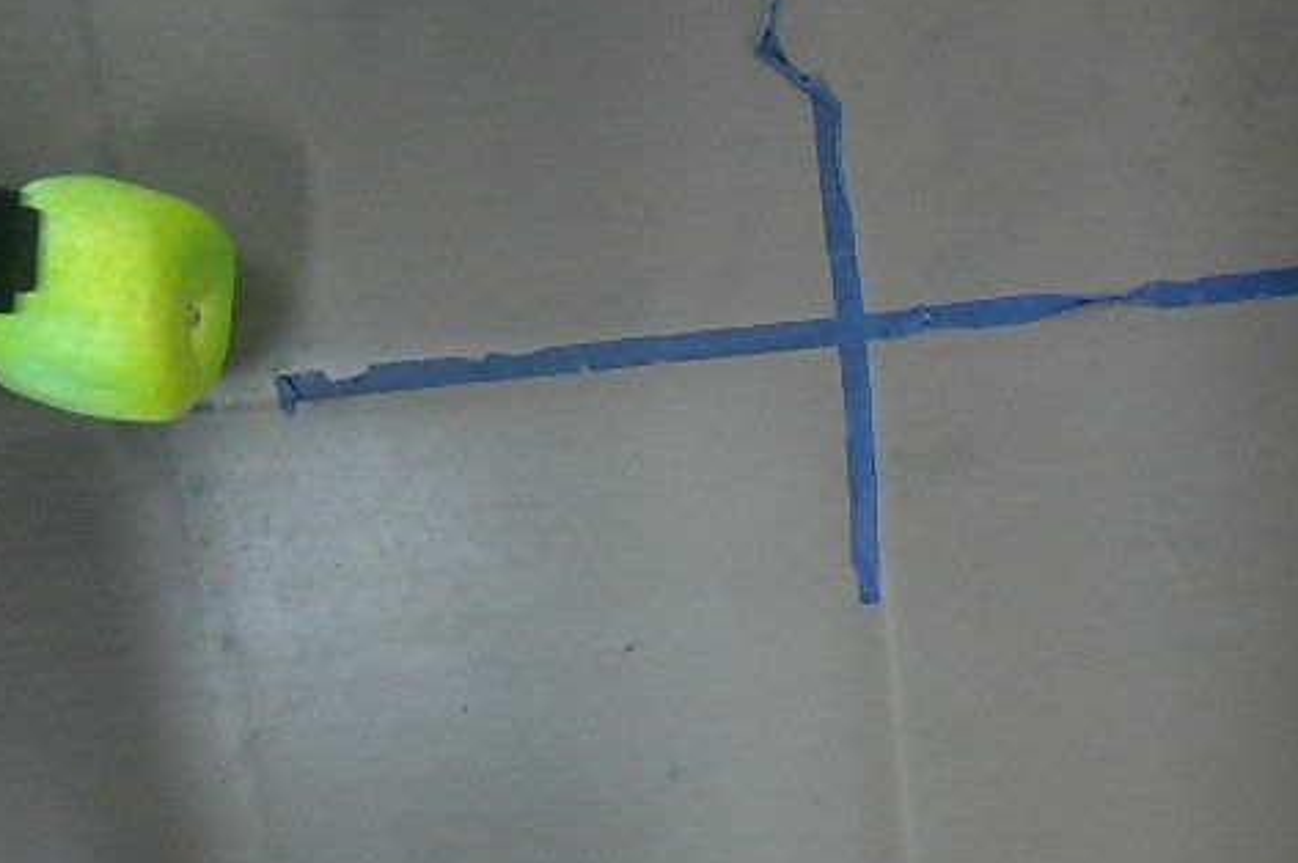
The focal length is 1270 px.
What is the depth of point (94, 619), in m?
0.476
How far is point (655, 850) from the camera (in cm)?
49.5
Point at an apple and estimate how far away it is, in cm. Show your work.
Pixel: (119, 333)
Opposite edges: (69, 411), (143, 190)
Size in the image = √((143 − 69)² + (411 − 190)²) = 233 px
Real size ≈ 7.4 cm
Depth = focal length × real size / size in the image = 1270 × 7.4 / 233 = 40.3 cm
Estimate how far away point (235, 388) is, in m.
0.459
